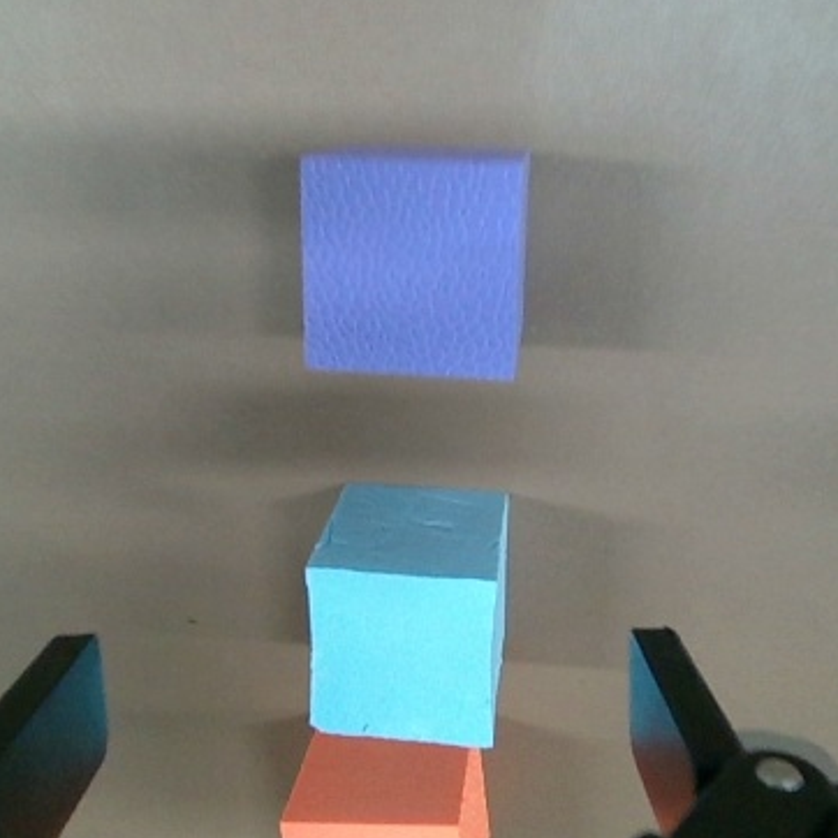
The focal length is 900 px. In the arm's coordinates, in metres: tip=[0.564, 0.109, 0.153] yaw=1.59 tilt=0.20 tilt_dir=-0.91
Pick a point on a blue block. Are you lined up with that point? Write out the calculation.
Blue block: pixel (408, 561)
Spot straight below the gripper: (462, 391)
Error right in the image ~ -0.012 m
Error up in the image ~ -0.040 m
Image right, in the arm's axes = (cos(yaw), sin(yaw)) = (cos(1.59), sin(1.59)) = (-0.019, 1.000)
Image up, in the arm's axes = (-sin(yaw), cos(yaw)) = (-1.000, -0.019)
Move = error right * image right + error up * image up = -0.012 * (-0.019, 1.000) + (-0.040) * (-1.000, -0.019) = (0.040, -0.011) m
New position = tip + move = (0.564, 0.109) + (0.040, -0.011) = (0.604, 0.098) m
Distance to move = sqrt(0.040**2 + (-0.011)**2) = 0.041 m
Lined up (within 0.02 m)? 0.041 >= 0.02, so no
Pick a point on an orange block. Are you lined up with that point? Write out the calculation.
Orange block: pixel (392, 806)
Spot straight below the gripper: (462, 391)
Error right in the image ~ -0.020 m
Error up in the image ~ -0.133 m
Image right, in the arm's axes = (cos(yaw), sin(yaw)) = (cos(1.59), sin(1.59)) = (-0.019, 1.000)
Image up, in the arm's axes = (-sin(yaw), cos(yaw)) = (-1.000, -0.019)
Move = error right * image right + error up * image up = -0.020 * (-0.019, 1.000) + (-0.133) * (-1.000, -0.019) = (0.133, -0.017) m
New position = tip + move = (0.564, 0.109) + (0.133, -0.017) = (0.697, 0.092) m
Distance to move = sqrt(0.133**2 + (-0.017)**2) = 0.134 m
Lined up (within 0.02 m)? 0.134 >= 0.02, so no
